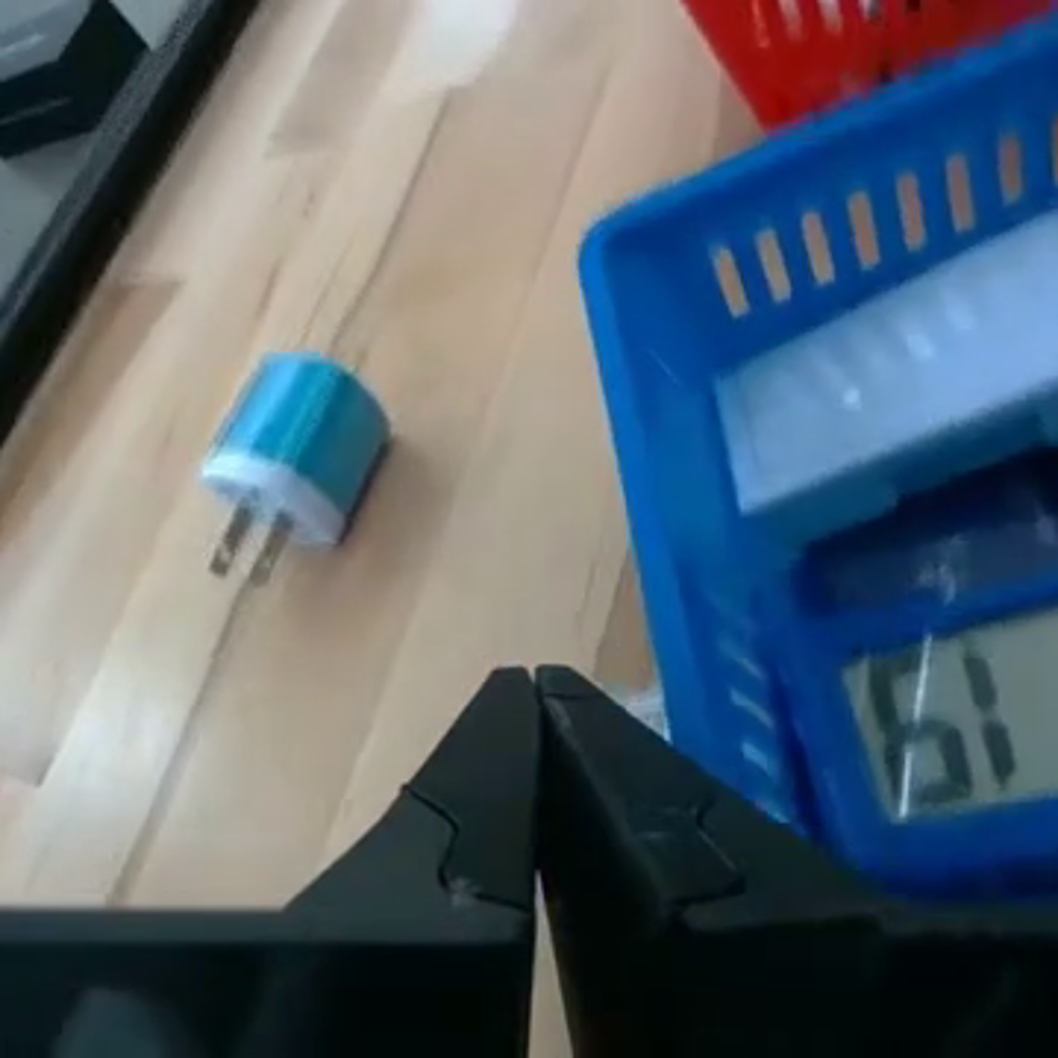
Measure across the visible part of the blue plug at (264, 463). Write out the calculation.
Actual size ≈ 3.3 cm
Opposite edges: (218, 440), (352, 507)
Size in pixels = √((352 − 218)² + (507 − 440)²) = 150 px
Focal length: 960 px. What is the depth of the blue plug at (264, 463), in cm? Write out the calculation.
Depth = focal length × actual size ÷ size in pixels = 960 × 3.3 ÷ 150 = 21.1 cm
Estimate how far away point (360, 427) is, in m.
0.217
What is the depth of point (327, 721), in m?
0.199
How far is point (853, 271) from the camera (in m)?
0.147
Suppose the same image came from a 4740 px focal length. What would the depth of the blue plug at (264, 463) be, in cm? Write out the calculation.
Depth = focal length × actual size ÷ size in pixels = 4740 × 3.3 ÷ 150 = 104.3 cm
